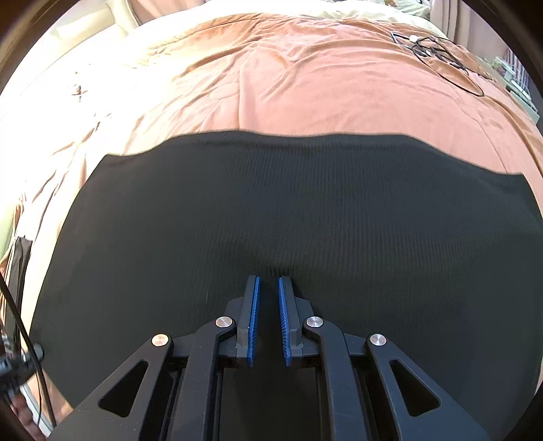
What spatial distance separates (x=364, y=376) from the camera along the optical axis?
62mm

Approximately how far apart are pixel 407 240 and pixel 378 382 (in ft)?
0.341

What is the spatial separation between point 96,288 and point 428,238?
1.012ft

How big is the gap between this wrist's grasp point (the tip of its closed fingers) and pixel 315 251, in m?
0.037

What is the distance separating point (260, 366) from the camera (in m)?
0.115

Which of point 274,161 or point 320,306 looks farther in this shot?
point 274,161

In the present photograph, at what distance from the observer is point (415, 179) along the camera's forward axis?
5.52 inches

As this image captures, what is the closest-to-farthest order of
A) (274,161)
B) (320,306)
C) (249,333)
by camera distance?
1. (249,333)
2. (320,306)
3. (274,161)

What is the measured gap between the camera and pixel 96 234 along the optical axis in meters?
0.184

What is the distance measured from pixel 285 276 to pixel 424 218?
0.367 ft

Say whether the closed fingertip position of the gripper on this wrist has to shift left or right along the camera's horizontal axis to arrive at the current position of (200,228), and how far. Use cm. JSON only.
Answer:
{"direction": "left", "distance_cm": 5.7}

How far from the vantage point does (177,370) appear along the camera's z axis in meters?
0.065

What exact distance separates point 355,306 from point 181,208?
6.20 inches

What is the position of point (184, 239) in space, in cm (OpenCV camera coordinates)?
(-7.1, 0.9, 16.4)

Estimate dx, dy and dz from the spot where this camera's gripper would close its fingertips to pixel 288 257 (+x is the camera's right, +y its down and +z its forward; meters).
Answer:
(0.011, -0.017, 0.011)

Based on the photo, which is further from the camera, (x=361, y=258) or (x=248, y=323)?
(x=361, y=258)

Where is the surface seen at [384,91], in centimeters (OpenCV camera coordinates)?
(14.2, -17.1, 19.1)

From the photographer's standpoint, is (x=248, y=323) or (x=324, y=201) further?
(x=324, y=201)

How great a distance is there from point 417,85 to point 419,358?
0.318 metres

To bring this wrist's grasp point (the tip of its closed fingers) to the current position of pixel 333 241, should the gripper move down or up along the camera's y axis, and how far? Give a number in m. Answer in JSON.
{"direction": "up", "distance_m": 0.028}

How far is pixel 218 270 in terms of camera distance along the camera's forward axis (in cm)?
14.9

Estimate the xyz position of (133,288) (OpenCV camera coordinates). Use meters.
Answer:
(-0.123, 0.054, 0.157)

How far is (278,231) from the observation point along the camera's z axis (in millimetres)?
149

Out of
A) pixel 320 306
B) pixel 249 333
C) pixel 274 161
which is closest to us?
pixel 249 333

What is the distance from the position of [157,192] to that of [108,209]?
0.079m

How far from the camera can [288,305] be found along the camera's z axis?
0.099 meters

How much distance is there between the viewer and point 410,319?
10.5cm
